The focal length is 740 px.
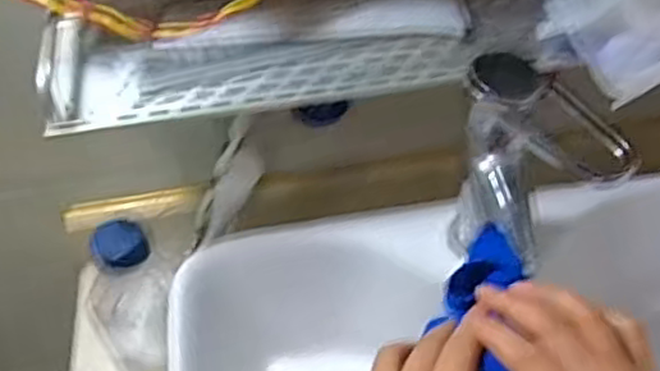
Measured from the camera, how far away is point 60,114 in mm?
484

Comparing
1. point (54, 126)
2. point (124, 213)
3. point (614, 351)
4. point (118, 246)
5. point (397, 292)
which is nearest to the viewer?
point (614, 351)

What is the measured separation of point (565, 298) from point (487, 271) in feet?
0.153

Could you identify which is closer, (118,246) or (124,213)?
(118,246)

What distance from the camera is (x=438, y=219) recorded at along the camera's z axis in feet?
1.926

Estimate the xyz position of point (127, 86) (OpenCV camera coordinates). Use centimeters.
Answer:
(-13.3, -6.5, 49.6)

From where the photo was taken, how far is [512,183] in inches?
17.71

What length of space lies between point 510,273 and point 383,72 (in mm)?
179

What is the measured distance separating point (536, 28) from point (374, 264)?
0.225m

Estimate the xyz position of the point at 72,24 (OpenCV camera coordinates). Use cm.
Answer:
(-18.6, -11.6, 54.8)

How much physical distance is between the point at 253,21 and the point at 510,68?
0.181 meters

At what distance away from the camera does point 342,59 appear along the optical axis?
0.516 m

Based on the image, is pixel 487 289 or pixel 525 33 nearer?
pixel 487 289

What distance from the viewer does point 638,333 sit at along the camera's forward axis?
367 mm

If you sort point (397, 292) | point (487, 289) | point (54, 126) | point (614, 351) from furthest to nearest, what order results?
point (397, 292)
point (54, 126)
point (487, 289)
point (614, 351)

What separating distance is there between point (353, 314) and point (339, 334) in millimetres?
20

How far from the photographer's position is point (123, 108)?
49.1cm

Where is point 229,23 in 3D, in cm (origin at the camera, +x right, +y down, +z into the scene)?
(-6.8, -11.0, 51.1)

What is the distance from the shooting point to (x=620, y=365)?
353mm

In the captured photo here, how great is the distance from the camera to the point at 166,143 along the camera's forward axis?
0.799 metres

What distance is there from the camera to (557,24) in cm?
49.6

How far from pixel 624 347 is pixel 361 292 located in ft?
0.900

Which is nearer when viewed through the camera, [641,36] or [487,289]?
[487,289]
